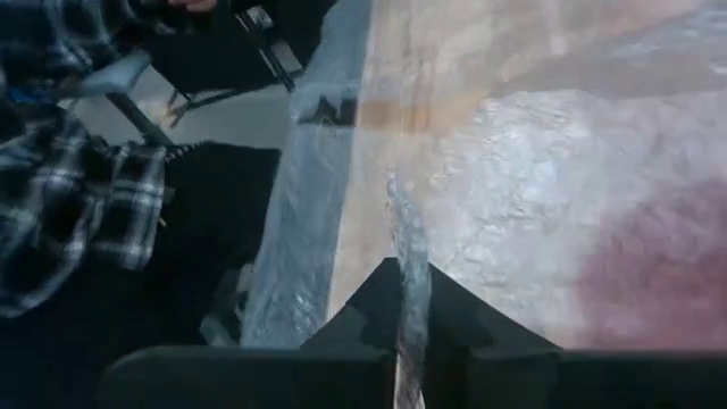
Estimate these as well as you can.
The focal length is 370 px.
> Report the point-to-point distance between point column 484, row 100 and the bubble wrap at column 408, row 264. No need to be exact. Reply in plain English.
Going straight from point column 484, row 100 to the bubble wrap at column 408, row 264 covers 26 cm.
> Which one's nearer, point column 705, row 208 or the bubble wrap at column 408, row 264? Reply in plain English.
Between point column 705, row 208 and the bubble wrap at column 408, row 264, the one that comes first in depth is the bubble wrap at column 408, row 264.
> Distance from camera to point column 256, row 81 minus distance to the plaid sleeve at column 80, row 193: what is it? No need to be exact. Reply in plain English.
The distance from the camera to point column 256, row 81 exceeds that to the plaid sleeve at column 80, row 193 by 125 cm.
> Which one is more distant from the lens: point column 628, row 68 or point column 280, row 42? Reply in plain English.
When point column 628, row 68 and point column 280, row 42 are compared by camera distance, the farther is point column 280, row 42.
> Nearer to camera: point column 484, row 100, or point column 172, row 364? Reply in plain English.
Between point column 484, row 100 and point column 172, row 364, the lens is nearest to point column 172, row 364.
